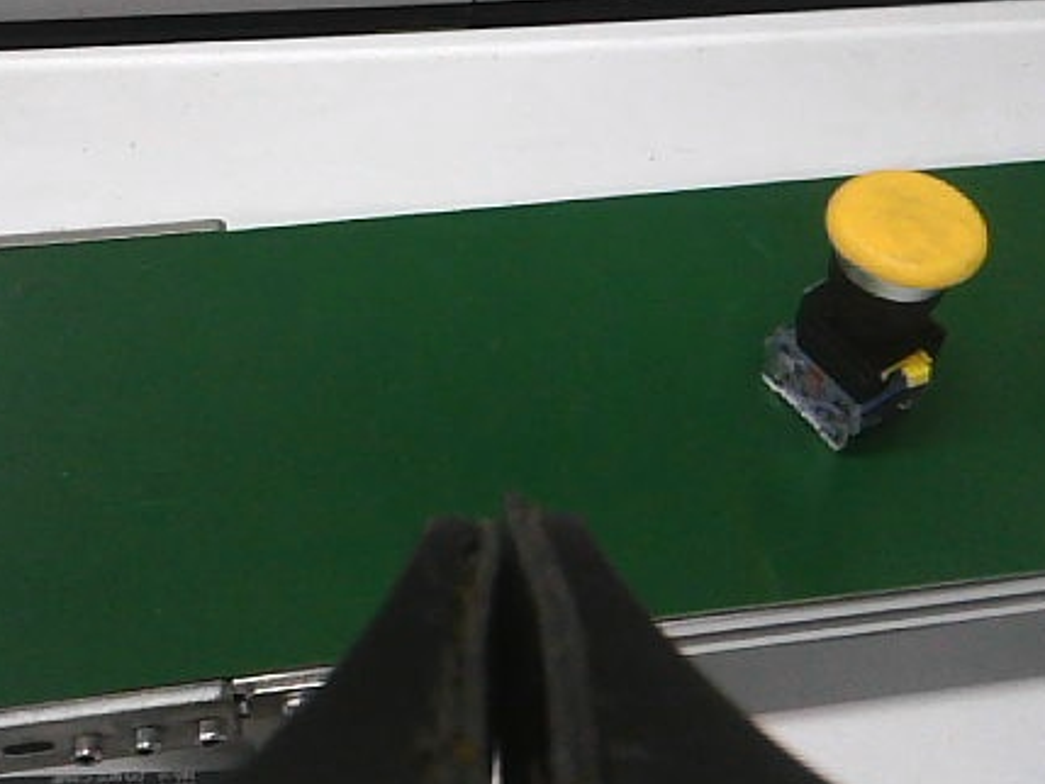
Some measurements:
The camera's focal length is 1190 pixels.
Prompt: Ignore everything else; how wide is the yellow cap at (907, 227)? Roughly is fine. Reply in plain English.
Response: It's about 37 millimeters across.

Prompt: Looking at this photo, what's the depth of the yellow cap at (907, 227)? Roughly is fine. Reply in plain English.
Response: Approximately 287 millimeters.

